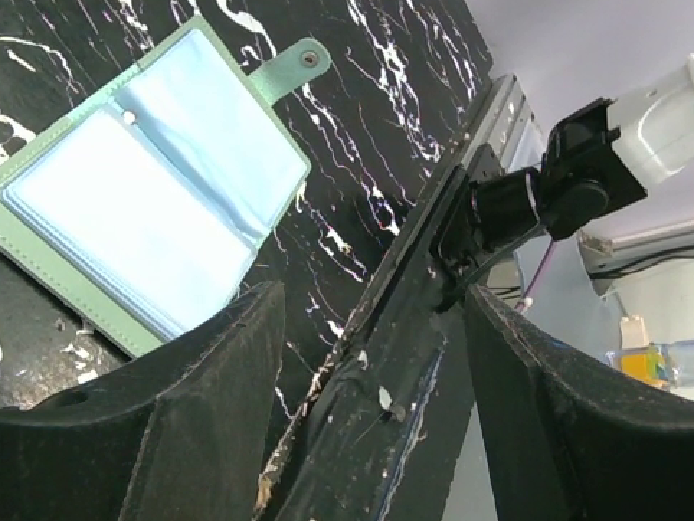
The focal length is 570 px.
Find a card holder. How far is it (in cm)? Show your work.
Position in the image: (141, 205)
Edge pixels: (106, 85), (248, 268)
Size in the image = √((248 - 106)² + (268 - 85)²) = 232 px
True size ≈ 10.2 cm
Depth = focal length × true size / size in the image = 570 × 10.2 / 232 = 25.1 cm
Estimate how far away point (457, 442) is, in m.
0.398
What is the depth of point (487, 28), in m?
0.699
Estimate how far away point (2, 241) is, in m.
0.192
